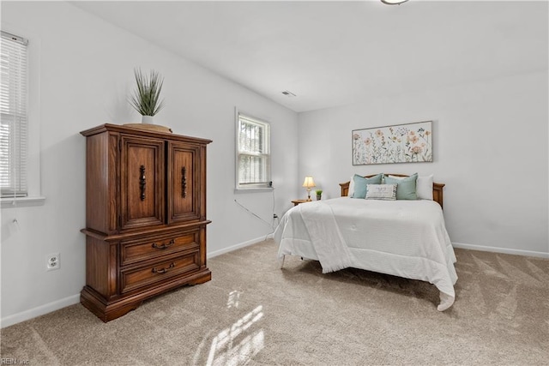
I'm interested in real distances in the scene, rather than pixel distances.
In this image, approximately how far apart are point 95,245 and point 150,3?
2.01 metres

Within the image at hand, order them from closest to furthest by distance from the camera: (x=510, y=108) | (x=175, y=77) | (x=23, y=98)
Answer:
(x=23, y=98) → (x=175, y=77) → (x=510, y=108)

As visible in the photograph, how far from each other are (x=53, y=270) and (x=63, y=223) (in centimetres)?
36

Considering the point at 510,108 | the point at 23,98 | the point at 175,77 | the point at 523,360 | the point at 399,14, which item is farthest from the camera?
the point at 510,108

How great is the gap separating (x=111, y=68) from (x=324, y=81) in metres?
2.66

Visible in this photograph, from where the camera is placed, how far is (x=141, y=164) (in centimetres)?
216

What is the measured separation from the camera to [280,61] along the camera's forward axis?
10.5 feet

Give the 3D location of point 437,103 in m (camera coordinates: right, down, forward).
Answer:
(2.55, -1.25, 4.18)

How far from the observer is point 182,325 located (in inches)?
73.1

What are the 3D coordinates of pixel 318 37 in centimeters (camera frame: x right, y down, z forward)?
(44, -146, 267)

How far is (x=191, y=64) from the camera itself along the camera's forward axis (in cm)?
321

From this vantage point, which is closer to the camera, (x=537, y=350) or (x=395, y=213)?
(x=537, y=350)

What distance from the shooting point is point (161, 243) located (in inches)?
90.7

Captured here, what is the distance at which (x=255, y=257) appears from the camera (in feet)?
11.4

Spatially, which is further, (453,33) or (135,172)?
(453,33)

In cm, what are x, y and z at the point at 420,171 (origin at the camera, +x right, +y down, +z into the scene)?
(237, -19, 434)

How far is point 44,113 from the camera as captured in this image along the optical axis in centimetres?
203

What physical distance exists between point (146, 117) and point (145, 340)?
176cm

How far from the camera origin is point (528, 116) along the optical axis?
3592 mm

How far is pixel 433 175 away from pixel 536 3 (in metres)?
2.48

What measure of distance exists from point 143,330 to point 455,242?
14.1 ft

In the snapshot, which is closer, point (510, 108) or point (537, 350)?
point (537, 350)

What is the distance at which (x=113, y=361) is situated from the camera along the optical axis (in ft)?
4.89
